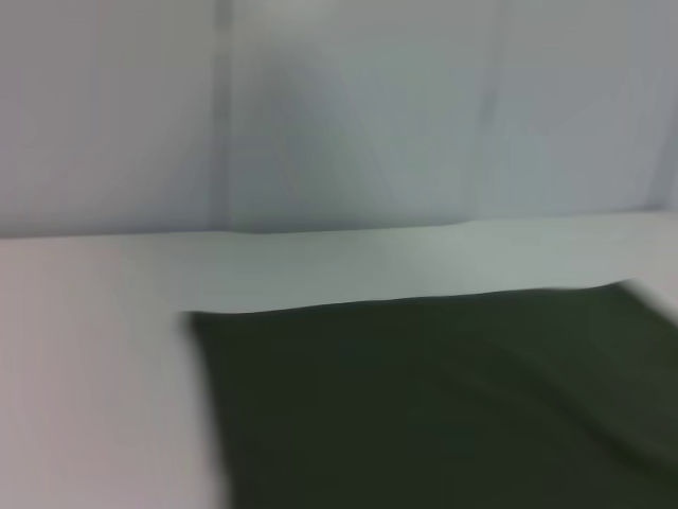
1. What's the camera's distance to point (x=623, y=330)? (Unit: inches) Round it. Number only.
26
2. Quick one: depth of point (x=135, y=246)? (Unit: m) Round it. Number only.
0.82
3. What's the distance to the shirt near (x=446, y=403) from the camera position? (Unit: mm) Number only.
517
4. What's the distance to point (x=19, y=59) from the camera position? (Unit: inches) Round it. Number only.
30
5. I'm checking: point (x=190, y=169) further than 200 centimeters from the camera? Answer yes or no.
no
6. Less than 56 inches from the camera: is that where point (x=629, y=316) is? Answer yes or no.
yes
